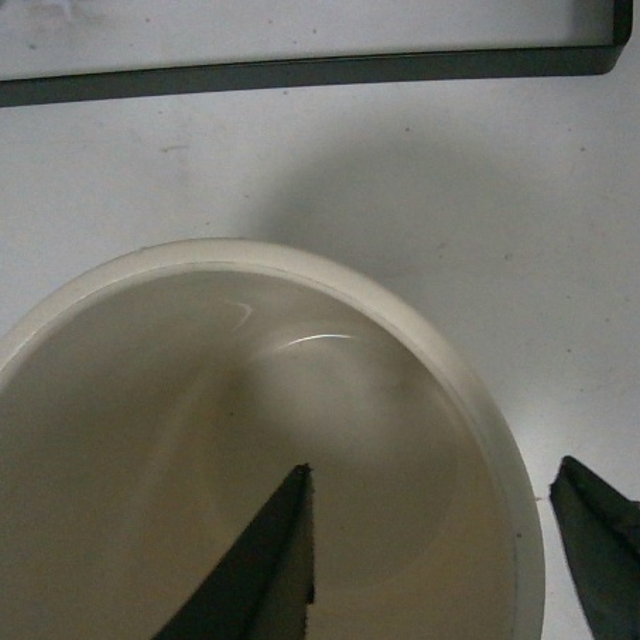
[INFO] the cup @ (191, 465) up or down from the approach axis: Down
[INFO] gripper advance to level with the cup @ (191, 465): 41 mm
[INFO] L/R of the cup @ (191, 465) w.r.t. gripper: Left
